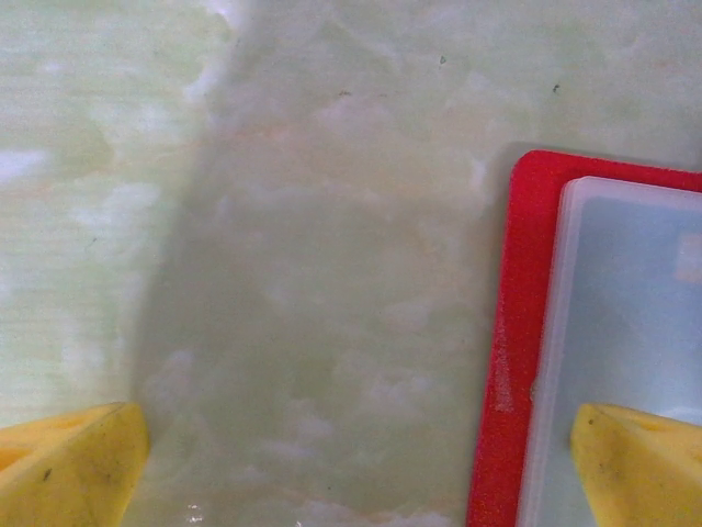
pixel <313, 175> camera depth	9.9 centimetres
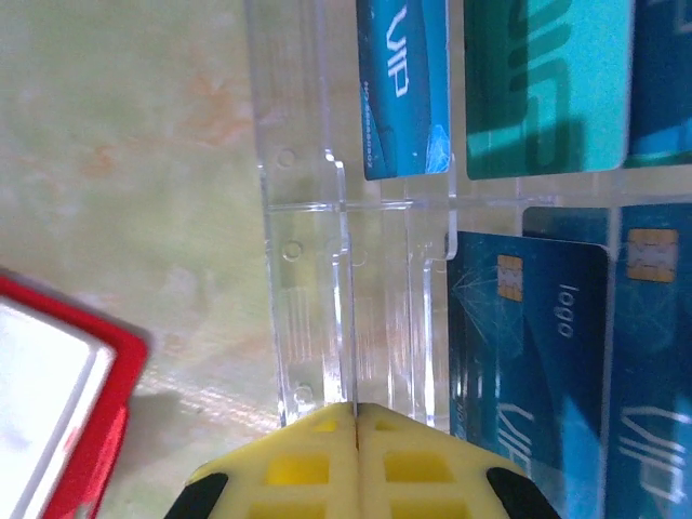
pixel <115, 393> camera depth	17.5 centimetres
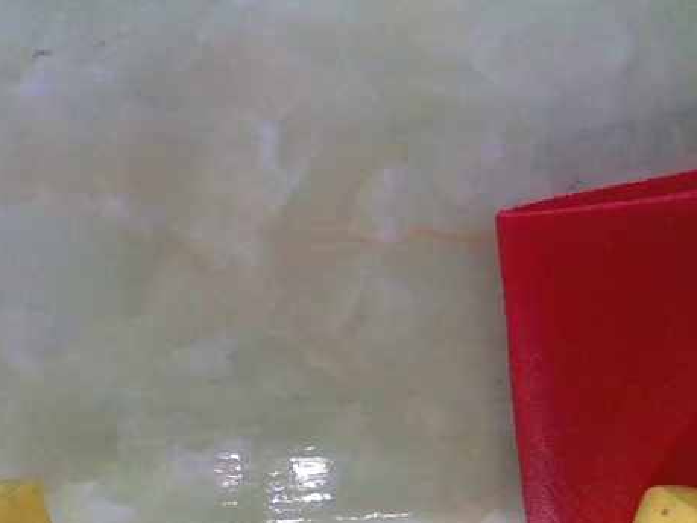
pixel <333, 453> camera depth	10.1 centimetres
